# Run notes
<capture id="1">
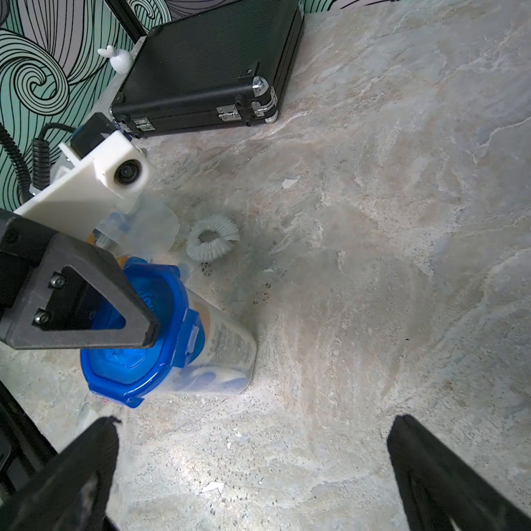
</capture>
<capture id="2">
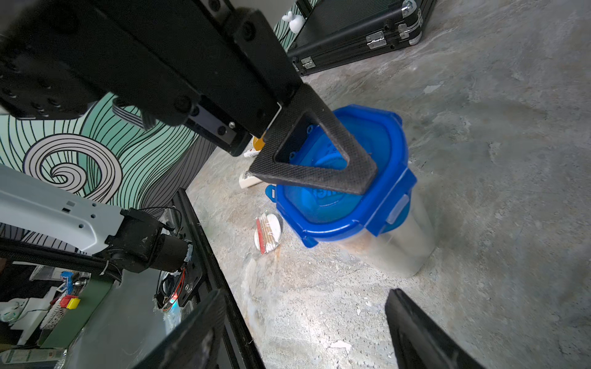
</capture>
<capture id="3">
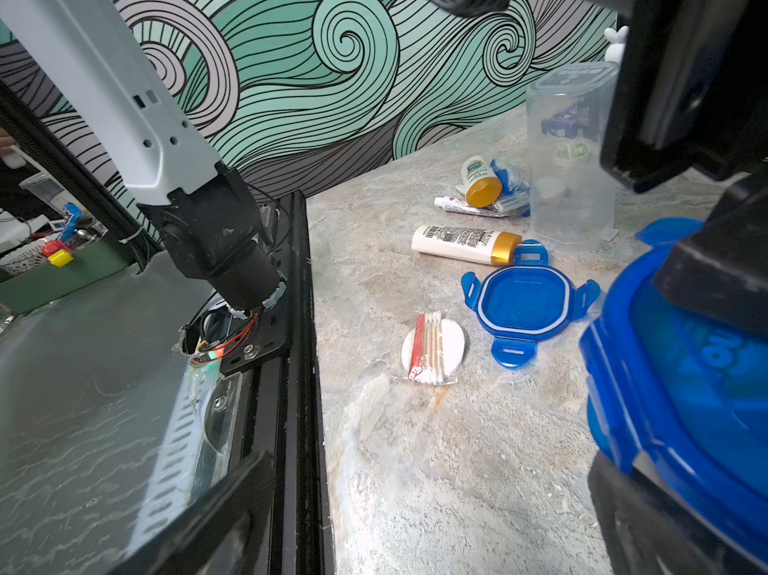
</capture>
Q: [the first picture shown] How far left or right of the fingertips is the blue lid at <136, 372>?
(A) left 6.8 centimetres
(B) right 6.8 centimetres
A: (A) left 6.8 centimetres
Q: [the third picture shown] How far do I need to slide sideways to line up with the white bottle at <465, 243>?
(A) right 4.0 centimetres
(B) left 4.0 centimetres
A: (A) right 4.0 centimetres
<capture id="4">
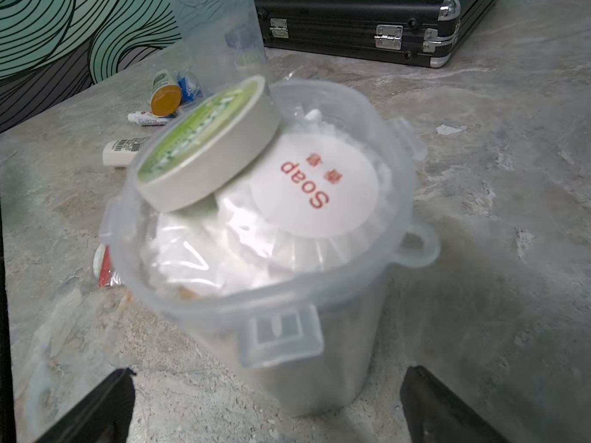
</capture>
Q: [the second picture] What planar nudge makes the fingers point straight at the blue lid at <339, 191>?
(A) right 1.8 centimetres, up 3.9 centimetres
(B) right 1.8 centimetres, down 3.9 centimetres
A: (A) right 1.8 centimetres, up 3.9 centimetres
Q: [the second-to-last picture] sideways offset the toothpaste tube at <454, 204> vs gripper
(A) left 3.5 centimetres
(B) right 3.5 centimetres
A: (B) right 3.5 centimetres
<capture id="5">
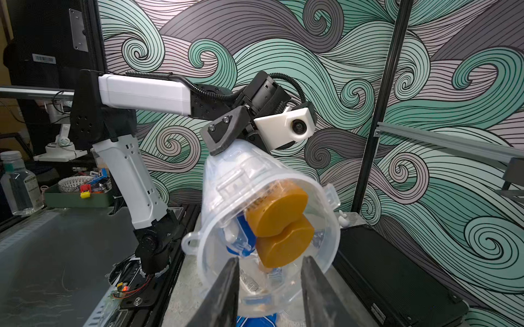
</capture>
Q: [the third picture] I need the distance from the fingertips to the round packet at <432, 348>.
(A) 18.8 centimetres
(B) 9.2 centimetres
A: (A) 18.8 centimetres
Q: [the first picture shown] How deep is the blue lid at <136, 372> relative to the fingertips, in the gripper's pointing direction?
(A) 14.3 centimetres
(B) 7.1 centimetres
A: (B) 7.1 centimetres
